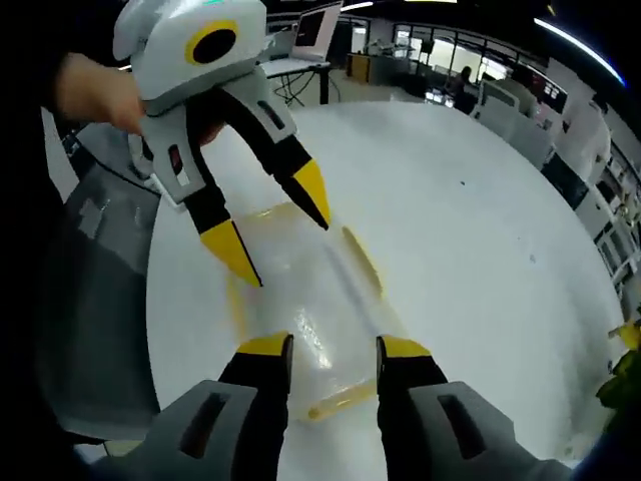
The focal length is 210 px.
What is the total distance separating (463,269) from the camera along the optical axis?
24.5 centimetres

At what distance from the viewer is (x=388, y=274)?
0.795ft

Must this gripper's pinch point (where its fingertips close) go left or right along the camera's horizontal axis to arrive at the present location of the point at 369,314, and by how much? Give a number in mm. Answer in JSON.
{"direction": "right", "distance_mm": 32}

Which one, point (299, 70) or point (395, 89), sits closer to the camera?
point (299, 70)

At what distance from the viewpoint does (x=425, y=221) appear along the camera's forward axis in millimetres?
292

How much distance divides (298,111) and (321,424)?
0.708m

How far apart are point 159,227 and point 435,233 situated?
44.6cm

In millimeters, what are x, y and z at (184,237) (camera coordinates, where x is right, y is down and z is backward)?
(-218, -8, -271)

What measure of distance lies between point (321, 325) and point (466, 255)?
0.221m

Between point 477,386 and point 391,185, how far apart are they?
323 millimetres

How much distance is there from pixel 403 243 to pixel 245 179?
0.917ft

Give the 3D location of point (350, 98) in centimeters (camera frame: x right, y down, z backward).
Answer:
(34.4, -229.6, -280.1)

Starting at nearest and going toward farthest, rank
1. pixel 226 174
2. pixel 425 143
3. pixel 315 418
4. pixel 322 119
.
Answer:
pixel 315 418
pixel 226 174
pixel 425 143
pixel 322 119

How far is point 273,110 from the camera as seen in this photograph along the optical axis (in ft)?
0.392

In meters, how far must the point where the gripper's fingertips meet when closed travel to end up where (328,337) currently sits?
0.083

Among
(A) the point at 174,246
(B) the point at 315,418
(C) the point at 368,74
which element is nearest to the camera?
(B) the point at 315,418

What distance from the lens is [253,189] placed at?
1.078 ft

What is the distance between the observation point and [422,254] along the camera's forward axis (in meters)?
0.259

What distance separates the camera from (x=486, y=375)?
16.0cm

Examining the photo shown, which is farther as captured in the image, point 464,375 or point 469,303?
point 469,303

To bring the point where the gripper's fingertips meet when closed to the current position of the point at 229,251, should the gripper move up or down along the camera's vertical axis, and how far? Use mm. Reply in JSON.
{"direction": "up", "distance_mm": 51}

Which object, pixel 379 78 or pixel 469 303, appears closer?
pixel 469 303

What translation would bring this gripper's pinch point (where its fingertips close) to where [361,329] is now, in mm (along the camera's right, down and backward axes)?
(22, 32, -77)

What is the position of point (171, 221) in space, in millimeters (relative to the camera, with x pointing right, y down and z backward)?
(-267, -37, -290)

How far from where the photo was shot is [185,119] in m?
0.087

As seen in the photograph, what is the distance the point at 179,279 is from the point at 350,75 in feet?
17.491

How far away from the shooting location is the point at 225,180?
13.63 inches
